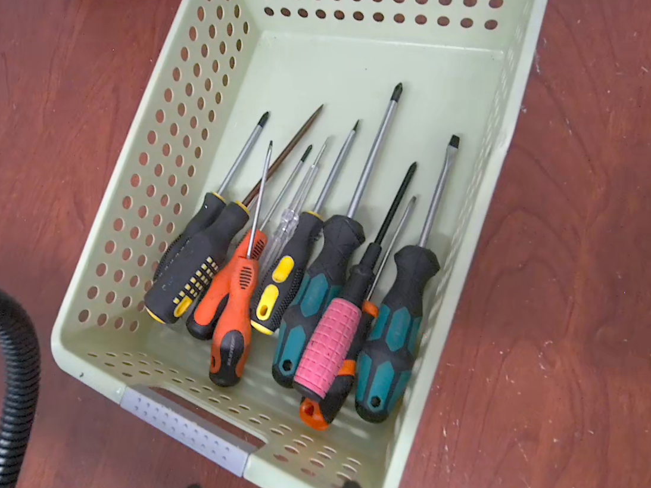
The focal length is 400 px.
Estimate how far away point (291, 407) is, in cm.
27.2
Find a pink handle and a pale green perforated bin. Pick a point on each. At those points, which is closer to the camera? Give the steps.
Pink handle: at (323, 356), depth ≈ 22.8 cm
Pale green perforated bin: at (284, 38), depth ≈ 33.2 cm
Compare the depths: 22.8 < 33.2
Closer to the camera: pink handle
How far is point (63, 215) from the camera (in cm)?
38.4
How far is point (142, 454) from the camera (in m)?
0.301
